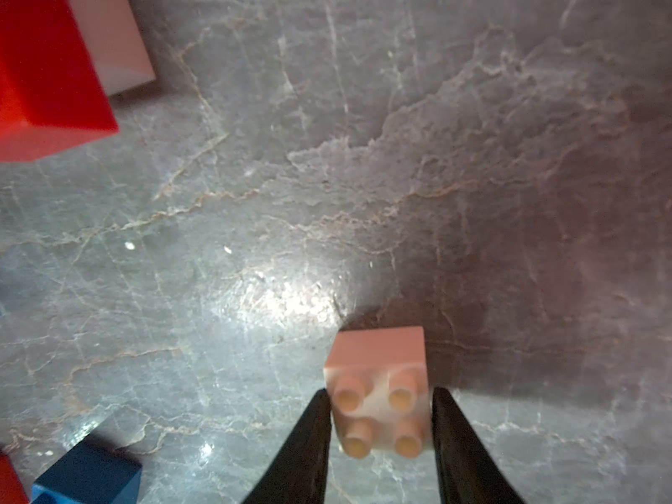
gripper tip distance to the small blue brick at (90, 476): 142 mm.
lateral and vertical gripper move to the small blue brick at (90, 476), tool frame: Left by 130 mm, down by 55 mm.
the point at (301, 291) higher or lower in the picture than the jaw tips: Higher.
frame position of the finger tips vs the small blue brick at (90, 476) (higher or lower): Higher.
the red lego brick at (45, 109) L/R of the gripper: Left.
